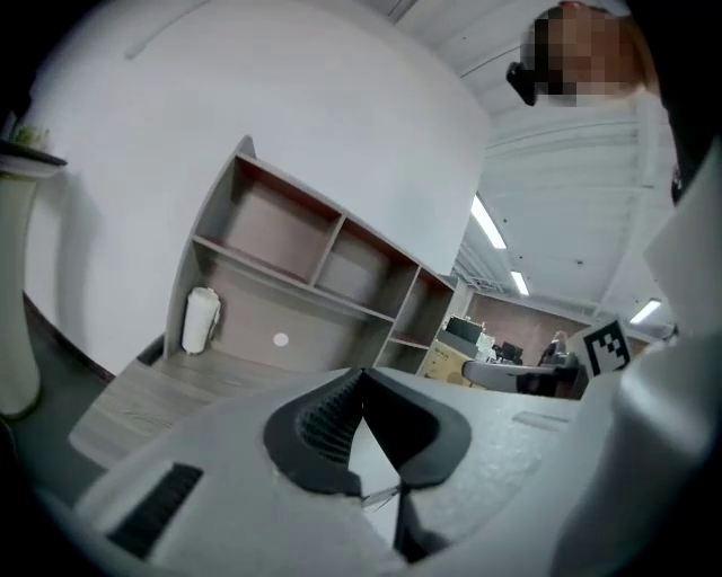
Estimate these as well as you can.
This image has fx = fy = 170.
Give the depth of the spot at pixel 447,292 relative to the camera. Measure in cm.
The camera is 71.8 cm from the spot at pixel 447,292.
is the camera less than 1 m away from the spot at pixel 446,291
Yes
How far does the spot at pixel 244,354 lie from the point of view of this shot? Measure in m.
Estimated at 0.494 m.
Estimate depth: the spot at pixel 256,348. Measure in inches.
Approximately 20.1 in.
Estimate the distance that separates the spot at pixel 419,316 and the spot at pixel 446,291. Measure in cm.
17.4 cm or so.
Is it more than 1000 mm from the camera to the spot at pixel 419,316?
No
